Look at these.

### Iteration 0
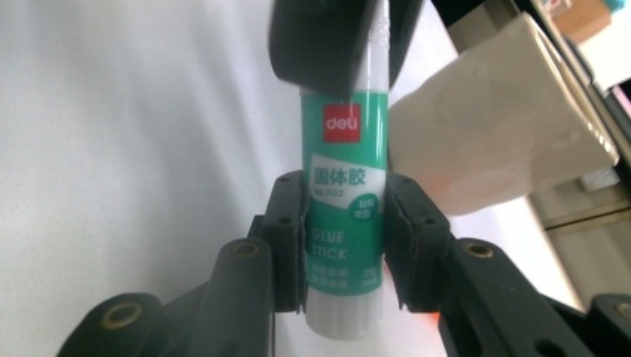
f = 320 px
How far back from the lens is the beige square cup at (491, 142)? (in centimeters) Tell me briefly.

Looks like 17.0 cm.

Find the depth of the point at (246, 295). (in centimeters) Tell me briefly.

Depth: 5.5 cm.


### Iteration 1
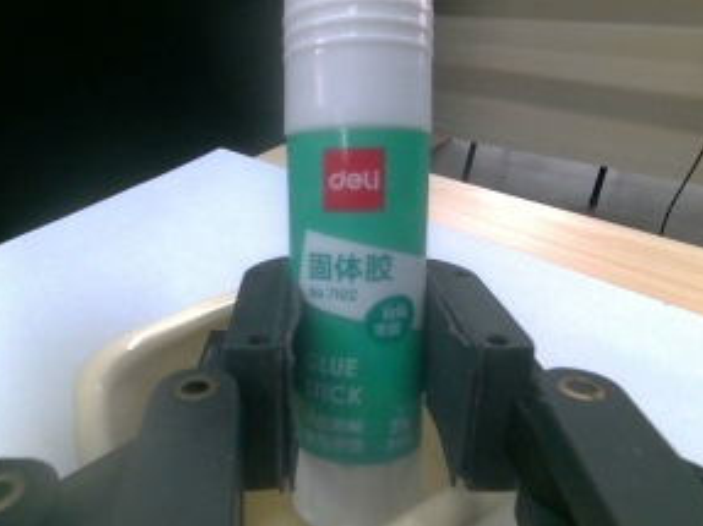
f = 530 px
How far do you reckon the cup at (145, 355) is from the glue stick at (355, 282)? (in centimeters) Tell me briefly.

Just about 6.4 cm.

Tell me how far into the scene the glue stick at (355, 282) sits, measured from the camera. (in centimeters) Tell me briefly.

Looks like 8.9 cm.

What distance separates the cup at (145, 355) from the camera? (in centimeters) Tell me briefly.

Around 12.4 cm.

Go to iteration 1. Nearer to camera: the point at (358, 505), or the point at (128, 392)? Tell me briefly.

The point at (358, 505) sits closer.

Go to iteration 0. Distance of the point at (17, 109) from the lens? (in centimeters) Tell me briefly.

Roughly 10.6 cm from the viewpoint.

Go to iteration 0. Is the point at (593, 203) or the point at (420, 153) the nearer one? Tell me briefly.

That's the point at (420, 153).

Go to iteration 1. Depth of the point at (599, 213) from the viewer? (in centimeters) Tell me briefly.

Its depth is about 164.0 cm.

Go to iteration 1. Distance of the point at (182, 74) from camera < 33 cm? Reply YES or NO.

NO

